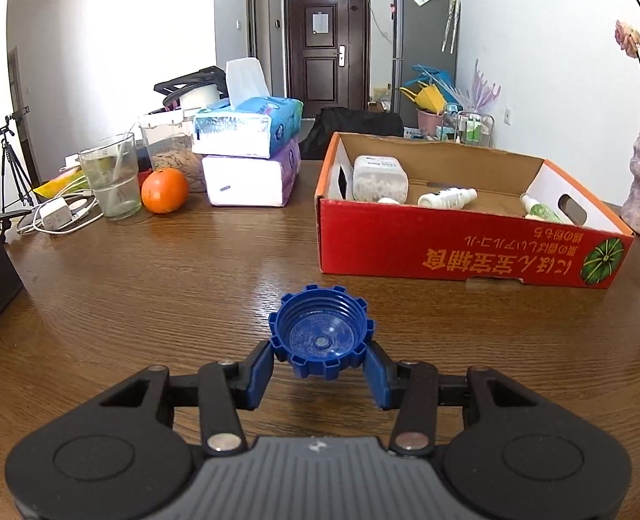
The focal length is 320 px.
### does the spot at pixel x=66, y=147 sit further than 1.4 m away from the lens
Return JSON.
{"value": true}

